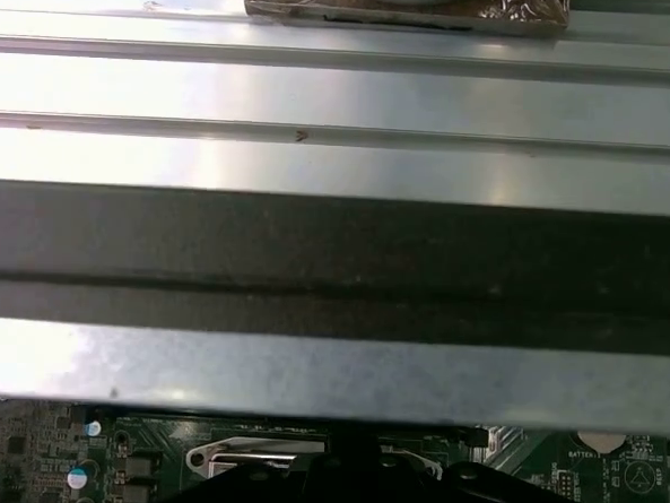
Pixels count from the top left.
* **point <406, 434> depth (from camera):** 7in.
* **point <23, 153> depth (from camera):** 9in.
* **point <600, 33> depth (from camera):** 9in.
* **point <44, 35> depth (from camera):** 9in.
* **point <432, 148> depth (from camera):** 9in.
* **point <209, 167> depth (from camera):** 9in.
